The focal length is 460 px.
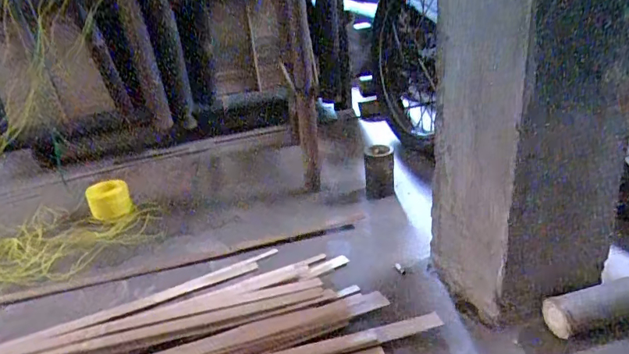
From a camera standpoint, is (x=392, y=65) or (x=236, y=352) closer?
(x=236, y=352)

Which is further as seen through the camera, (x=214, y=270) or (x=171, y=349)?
(x=214, y=270)

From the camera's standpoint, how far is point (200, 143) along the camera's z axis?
141.9 centimetres

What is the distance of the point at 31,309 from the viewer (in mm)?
853

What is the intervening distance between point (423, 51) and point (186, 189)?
0.678 metres

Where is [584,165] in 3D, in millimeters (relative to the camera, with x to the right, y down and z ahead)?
(380, -16, 650)

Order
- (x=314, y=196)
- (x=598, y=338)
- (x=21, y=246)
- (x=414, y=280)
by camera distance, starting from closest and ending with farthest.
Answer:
(x=598, y=338) → (x=414, y=280) → (x=21, y=246) → (x=314, y=196)

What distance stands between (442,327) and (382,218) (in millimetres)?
352

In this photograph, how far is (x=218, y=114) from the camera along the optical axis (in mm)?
1455

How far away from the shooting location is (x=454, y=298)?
76.3 cm

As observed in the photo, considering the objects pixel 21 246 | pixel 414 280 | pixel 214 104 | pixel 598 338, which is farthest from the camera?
pixel 214 104

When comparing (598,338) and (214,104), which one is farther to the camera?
(214,104)

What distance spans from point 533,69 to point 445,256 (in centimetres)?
37.0

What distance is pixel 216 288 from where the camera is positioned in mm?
849

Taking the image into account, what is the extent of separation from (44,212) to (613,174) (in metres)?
1.454

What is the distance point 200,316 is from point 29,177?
3.065 feet

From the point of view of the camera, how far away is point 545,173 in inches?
24.45

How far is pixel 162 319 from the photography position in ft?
2.512

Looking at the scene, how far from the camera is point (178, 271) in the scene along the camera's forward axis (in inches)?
35.68

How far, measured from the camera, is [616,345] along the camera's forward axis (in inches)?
25.21

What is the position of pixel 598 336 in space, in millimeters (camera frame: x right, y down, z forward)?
(402, 226, 654)

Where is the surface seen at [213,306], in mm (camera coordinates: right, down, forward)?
(-173, 221, 791)

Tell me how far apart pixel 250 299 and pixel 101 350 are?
239 mm
